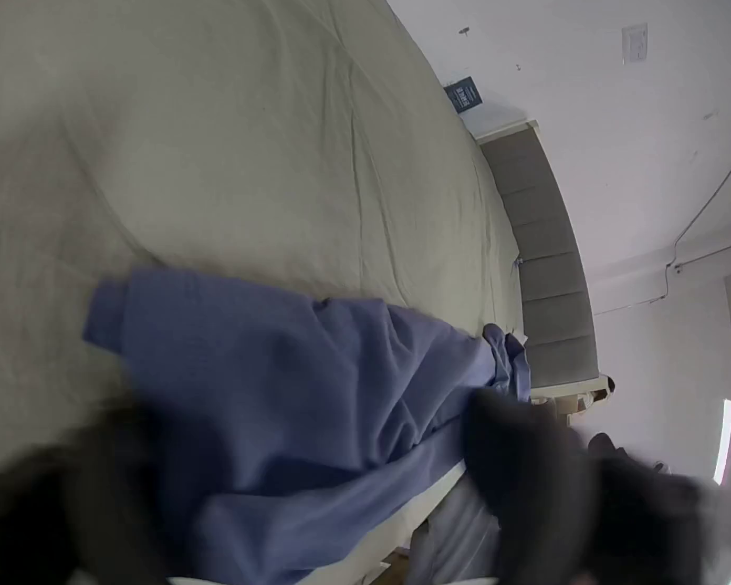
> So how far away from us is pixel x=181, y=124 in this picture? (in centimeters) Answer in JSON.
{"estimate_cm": 14.4}
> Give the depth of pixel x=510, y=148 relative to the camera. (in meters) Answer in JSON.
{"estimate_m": 1.194}
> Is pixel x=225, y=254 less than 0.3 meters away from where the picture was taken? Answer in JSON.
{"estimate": true}
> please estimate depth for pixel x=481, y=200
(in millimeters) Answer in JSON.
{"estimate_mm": 727}
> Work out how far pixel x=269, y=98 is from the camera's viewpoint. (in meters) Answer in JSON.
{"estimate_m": 0.212}
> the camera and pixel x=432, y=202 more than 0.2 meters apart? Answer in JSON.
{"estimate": true}
